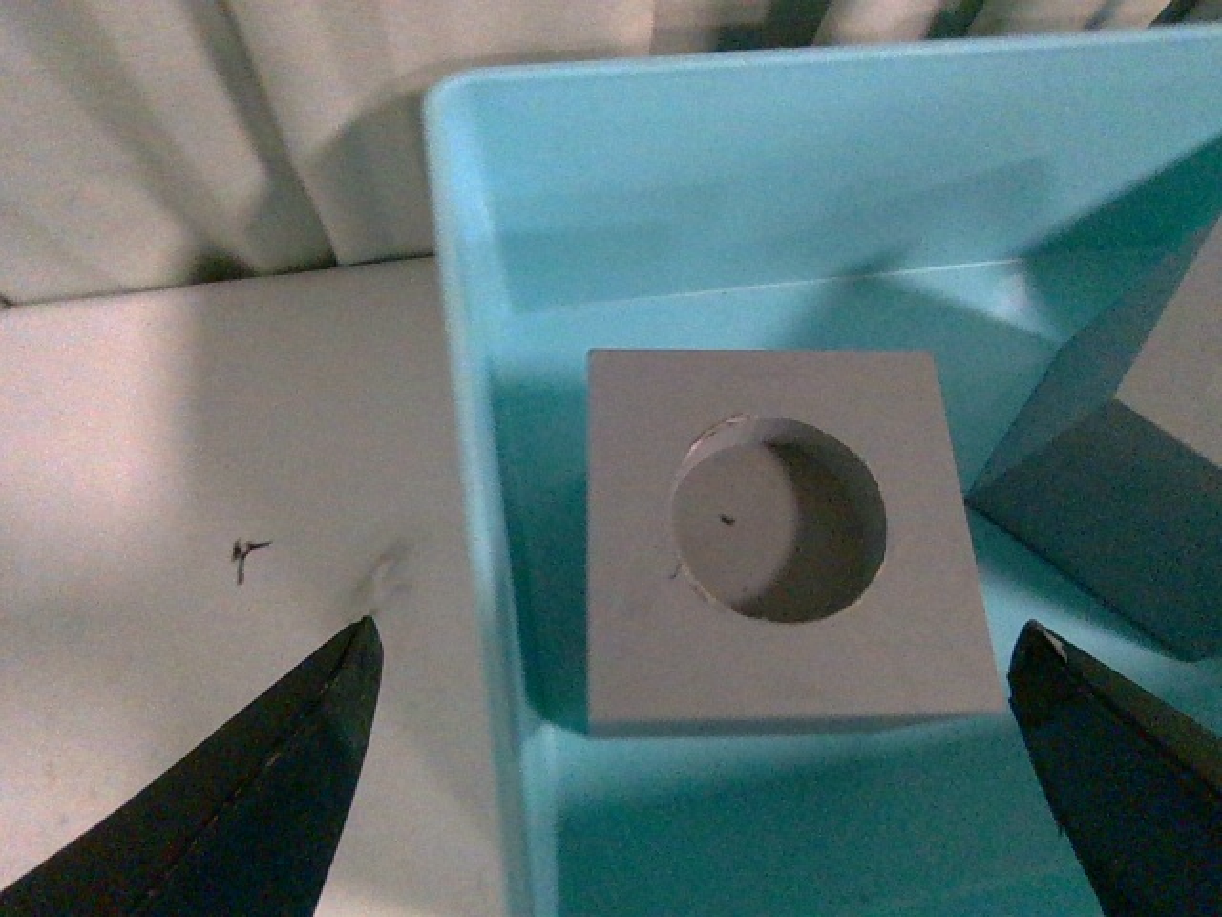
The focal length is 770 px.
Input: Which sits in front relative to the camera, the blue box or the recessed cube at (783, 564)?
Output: recessed cube
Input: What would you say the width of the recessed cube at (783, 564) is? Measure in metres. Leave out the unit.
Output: 0.088
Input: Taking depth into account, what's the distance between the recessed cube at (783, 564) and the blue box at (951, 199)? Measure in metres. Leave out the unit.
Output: 0.179
